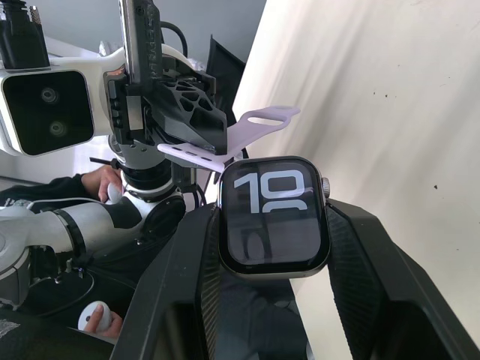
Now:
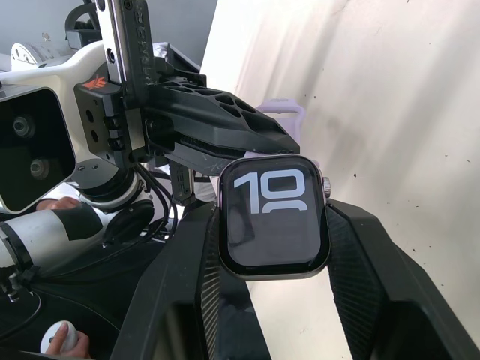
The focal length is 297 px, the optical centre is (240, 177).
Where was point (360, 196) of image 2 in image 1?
[437, 209]
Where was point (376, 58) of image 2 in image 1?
[467, 57]
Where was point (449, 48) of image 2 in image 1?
out of view
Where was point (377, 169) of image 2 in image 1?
[463, 182]
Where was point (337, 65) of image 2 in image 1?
[413, 64]
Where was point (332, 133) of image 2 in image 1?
[404, 138]
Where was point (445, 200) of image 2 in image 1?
out of view
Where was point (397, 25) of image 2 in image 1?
out of view
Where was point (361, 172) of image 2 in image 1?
[440, 183]
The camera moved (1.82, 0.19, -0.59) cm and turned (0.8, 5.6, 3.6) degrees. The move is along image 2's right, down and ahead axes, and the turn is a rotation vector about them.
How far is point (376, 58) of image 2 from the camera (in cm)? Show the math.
In image 1: (467, 57)
Lens distortion: small
Corrected for the turn = (467, 57) rotated by (-0.8, -5.6, -3.6) degrees = (416, 57)
Shift in x = 416 − 376 = 40 px
Pixels from centre = 416 − 240 = 176 px
Depth = (focal length × move right − pixels from centre × move ahead) ÷ shift = (297 × 1.82 − 176 × (-0.59)) ÷ 40 = (540.54 − (-103.84)) ÷ 40 = 644.38 ÷ 40 = 16.1 cm
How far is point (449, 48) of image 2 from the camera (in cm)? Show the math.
In image 1: out of view, so can't triangulate
Depth ≈ 11.8 cm
